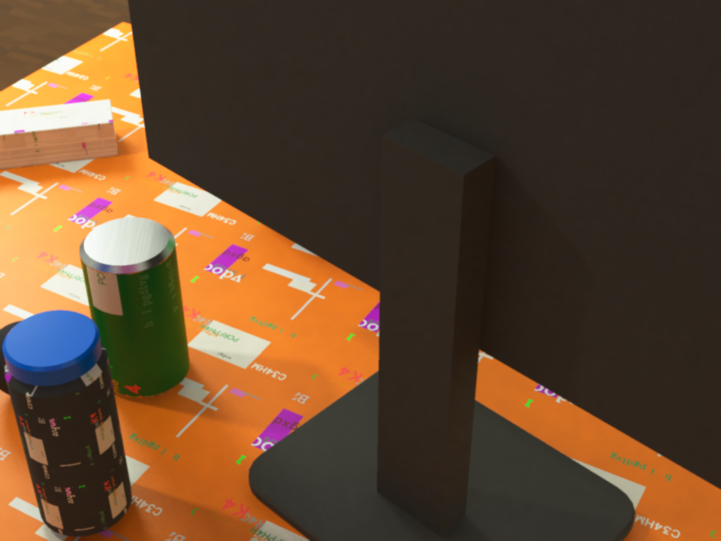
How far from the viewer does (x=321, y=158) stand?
667 mm

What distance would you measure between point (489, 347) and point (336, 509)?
170mm

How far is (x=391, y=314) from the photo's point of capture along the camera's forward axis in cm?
64.2

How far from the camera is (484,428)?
788 mm

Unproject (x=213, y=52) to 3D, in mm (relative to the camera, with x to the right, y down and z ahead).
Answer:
(-92, -136, 697)

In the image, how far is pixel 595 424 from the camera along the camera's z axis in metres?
0.805

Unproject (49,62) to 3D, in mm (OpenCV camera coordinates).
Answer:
(-890, -593, 3195)

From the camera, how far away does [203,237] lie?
3.257 feet

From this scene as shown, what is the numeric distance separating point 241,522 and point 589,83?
38.4 cm

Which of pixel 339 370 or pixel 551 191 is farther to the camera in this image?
pixel 339 370

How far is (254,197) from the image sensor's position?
0.737m

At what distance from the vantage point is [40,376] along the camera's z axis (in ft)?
2.088

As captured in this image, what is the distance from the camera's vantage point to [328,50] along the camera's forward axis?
62.0cm

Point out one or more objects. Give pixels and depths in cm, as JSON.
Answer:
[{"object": "jar", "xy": [67, 421], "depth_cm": 65.7}]

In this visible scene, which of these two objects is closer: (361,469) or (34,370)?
(34,370)

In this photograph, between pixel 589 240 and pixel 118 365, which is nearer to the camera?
pixel 589 240

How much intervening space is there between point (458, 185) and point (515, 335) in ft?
0.344

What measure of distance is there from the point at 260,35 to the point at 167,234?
186 millimetres
